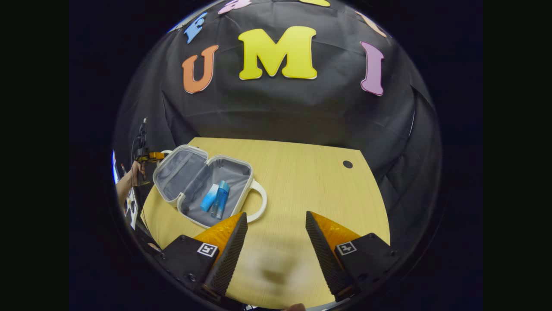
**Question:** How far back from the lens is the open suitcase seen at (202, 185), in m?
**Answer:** Approximately 0.49 m.

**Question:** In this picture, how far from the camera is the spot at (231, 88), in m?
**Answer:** The spot at (231, 88) sits about 0.59 m away.

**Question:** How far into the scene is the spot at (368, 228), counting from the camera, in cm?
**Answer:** Depth: 32 cm.

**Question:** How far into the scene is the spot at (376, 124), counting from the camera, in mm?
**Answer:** Roughly 569 mm from the viewpoint.

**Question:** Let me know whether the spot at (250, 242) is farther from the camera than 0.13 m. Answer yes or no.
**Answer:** yes

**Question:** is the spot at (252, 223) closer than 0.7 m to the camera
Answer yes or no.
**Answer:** yes

